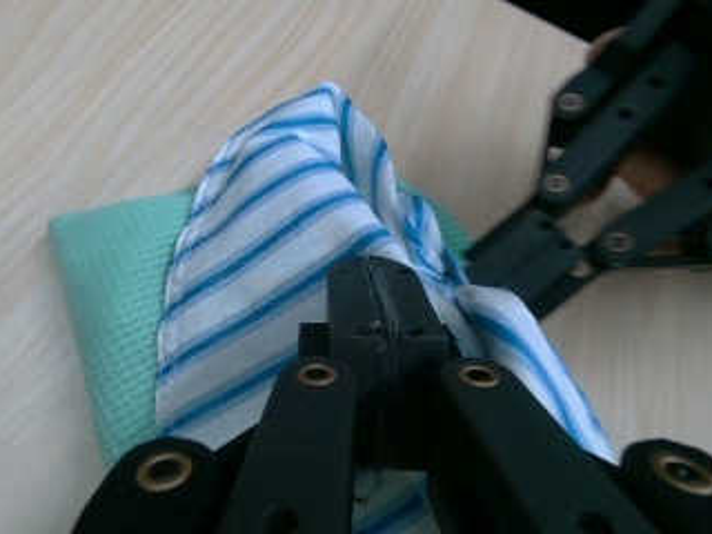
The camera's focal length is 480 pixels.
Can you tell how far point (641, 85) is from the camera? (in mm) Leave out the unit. 123
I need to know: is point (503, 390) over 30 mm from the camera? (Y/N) Y
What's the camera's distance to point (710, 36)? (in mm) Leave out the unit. 120
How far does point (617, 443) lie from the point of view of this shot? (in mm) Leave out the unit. 181
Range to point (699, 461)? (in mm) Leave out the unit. 60
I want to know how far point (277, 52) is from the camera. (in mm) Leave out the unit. 233
